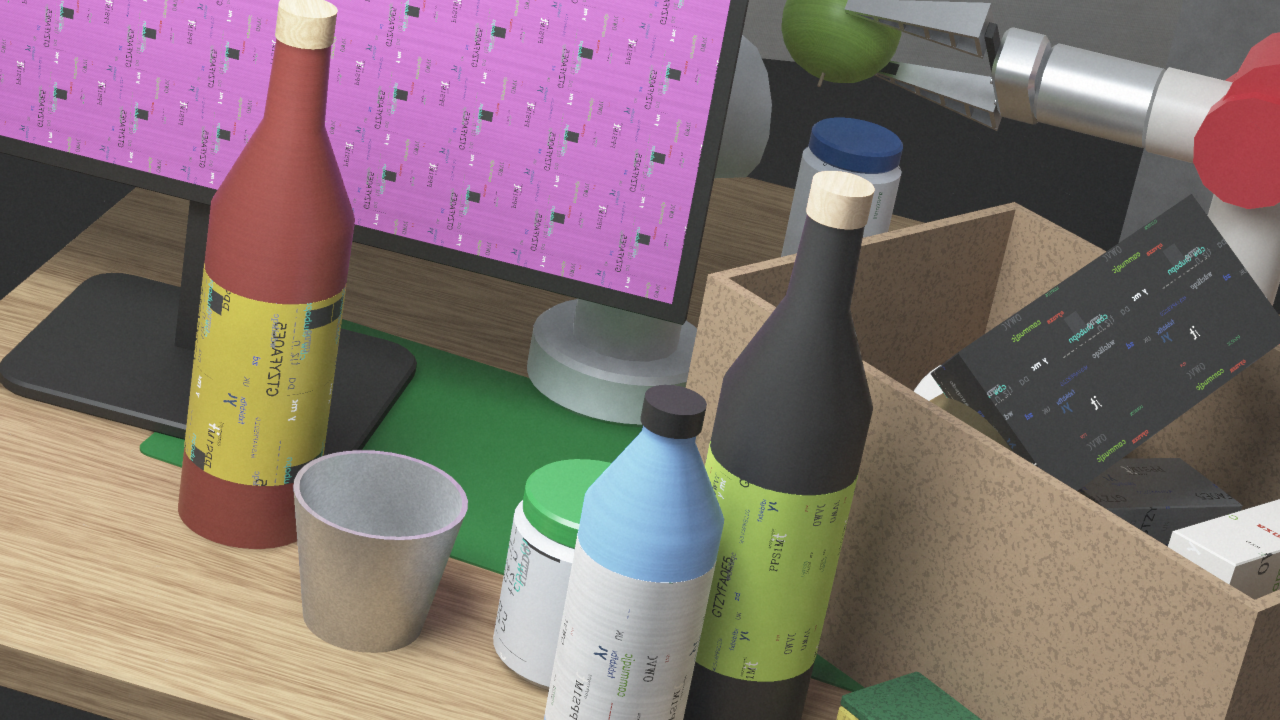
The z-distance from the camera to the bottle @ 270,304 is 147 centimetres.
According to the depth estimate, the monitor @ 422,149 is 161 centimetres from the camera.
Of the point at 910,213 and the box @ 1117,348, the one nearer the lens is the box @ 1117,348.
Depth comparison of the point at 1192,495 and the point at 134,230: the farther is the point at 134,230.
